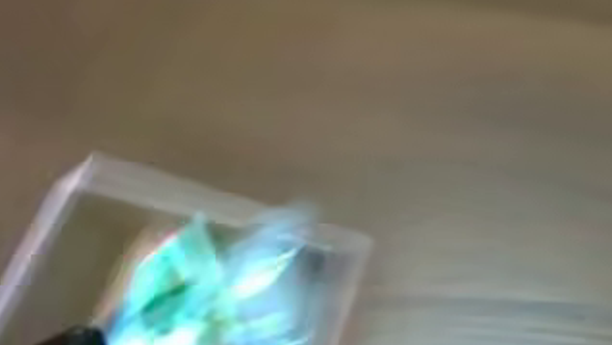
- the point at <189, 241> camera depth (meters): 0.479
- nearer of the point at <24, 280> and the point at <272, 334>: point at <272, 334>
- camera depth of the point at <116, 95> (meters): 0.568
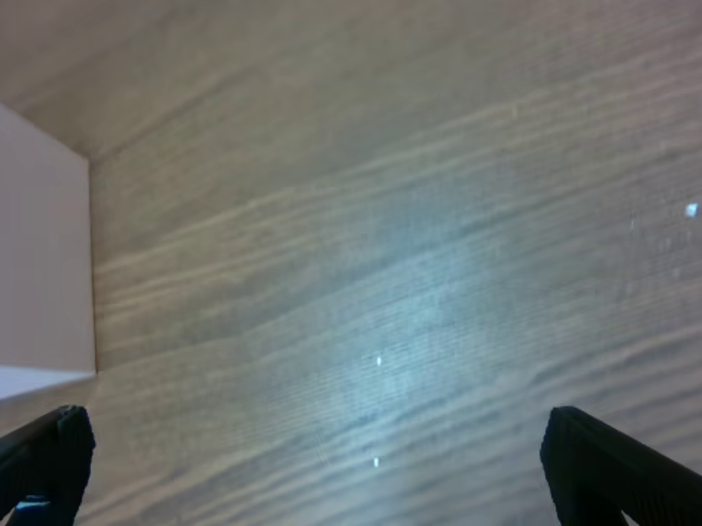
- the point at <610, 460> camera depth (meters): 0.077
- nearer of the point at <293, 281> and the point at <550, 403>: point at <550, 403>
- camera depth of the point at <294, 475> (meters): 0.280
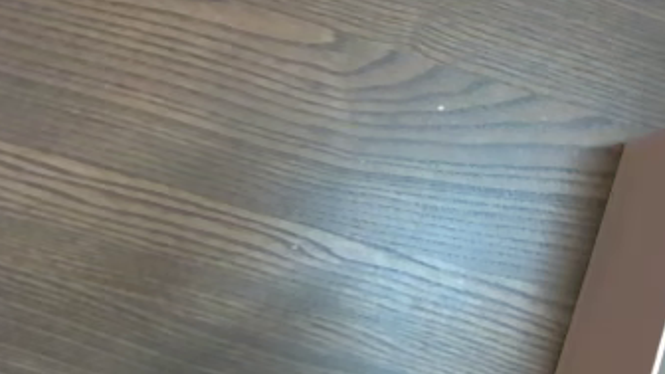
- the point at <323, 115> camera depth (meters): 0.402
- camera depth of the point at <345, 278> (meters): 0.390
